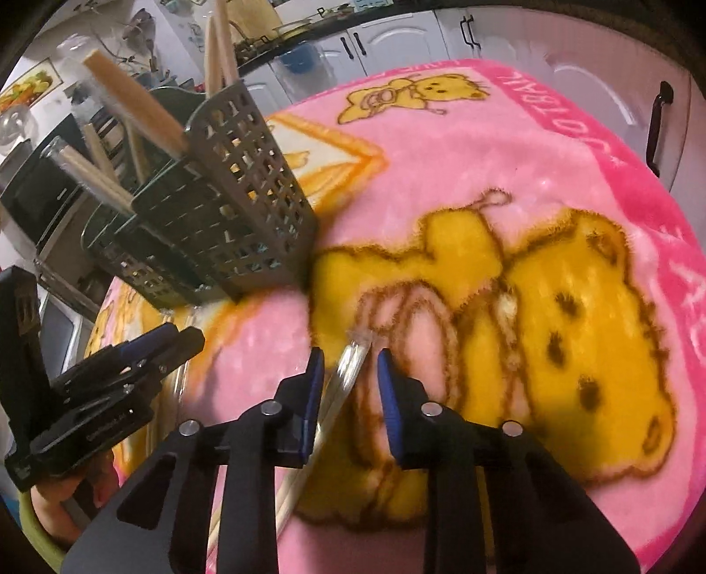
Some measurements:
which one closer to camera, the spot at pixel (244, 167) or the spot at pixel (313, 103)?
spot at pixel (244, 167)
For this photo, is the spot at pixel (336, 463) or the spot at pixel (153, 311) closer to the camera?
spot at pixel (336, 463)
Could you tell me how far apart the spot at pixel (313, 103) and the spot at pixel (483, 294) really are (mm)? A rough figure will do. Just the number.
476
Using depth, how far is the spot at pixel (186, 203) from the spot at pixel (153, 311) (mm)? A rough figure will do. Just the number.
190
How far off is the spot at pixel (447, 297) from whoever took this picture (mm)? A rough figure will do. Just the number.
129
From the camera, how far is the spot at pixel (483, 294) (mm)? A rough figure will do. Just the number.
122
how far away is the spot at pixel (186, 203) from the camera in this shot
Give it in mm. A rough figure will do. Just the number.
112
